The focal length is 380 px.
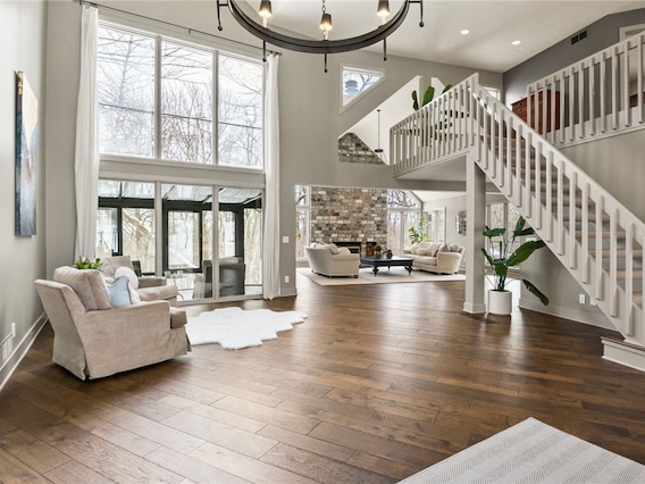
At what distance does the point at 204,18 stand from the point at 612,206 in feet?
21.1

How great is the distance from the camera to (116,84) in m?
5.83

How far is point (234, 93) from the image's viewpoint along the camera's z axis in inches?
266

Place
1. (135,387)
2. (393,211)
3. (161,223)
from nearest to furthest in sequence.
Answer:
1. (135,387)
2. (161,223)
3. (393,211)

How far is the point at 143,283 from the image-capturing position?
5203 mm

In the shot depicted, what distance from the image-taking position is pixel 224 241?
6659mm

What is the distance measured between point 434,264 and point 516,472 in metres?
8.76

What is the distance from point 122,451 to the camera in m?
2.06

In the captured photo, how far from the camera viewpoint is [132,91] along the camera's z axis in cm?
594

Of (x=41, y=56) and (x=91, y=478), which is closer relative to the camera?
(x=91, y=478)

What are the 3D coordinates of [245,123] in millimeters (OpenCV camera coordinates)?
(-1374, -2141, 6851)

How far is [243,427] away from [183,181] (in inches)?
191

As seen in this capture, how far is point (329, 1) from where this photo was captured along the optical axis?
20.6 feet

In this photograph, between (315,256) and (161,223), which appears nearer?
(161,223)

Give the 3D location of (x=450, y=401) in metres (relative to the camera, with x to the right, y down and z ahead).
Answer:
(0.88, 1.10, 2.56)

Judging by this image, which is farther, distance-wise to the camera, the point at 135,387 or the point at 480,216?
the point at 480,216

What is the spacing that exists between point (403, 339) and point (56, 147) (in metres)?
5.26

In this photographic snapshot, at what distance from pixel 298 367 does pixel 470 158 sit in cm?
391

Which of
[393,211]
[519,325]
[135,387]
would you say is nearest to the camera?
[135,387]

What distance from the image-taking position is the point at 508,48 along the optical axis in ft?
25.2

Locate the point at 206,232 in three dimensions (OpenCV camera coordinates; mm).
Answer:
(-1970, -164, 6486)

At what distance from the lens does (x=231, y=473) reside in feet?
6.05

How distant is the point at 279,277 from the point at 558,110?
562 cm
